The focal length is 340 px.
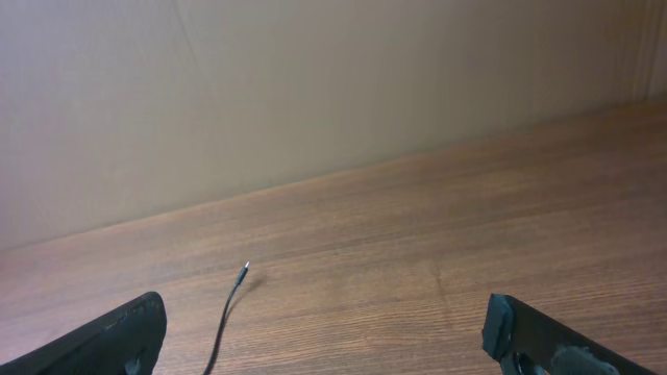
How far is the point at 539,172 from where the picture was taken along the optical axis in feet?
1.482

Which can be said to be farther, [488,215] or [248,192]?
[248,192]

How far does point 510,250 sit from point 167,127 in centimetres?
57.0

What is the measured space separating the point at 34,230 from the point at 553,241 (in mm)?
936

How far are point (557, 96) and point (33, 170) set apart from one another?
969 mm

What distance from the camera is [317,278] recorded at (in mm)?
383

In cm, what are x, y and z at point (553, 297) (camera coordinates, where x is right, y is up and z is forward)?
(18.9, -9.4, 28.3)

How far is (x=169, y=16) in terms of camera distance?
20.42 inches

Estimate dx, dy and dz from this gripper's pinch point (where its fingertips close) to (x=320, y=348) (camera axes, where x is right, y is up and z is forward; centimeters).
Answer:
(-0.9, -11.0, 20.6)

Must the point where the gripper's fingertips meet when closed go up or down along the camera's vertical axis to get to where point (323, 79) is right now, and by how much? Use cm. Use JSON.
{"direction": "up", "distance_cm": 21.2}

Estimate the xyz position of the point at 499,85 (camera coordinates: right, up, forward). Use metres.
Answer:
(0.283, 0.168, 0.560)

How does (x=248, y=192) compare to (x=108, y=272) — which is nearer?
(x=108, y=272)

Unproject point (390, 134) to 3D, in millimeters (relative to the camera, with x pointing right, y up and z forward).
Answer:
(107, 92, 604)

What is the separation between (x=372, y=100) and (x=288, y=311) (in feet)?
1.231

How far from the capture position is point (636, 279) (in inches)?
10.94

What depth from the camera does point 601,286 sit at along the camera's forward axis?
0.916 ft

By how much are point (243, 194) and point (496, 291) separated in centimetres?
47.8

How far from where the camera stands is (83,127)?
607mm

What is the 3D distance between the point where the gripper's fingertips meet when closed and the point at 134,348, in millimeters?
49

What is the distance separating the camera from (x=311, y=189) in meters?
0.592

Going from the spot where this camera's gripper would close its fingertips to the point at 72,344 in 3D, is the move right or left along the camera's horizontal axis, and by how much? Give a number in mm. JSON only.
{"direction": "left", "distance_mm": 49}

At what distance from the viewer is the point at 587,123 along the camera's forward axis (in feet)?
1.762

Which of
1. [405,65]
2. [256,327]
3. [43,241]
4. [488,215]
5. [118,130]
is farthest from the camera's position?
[43,241]

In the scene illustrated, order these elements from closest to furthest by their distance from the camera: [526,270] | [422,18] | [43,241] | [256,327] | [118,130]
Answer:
1. [526,270]
2. [256,327]
3. [422,18]
4. [118,130]
5. [43,241]

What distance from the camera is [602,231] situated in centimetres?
33.3

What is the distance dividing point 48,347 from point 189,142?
1.974ft

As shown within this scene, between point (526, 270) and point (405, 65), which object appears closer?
point (526, 270)
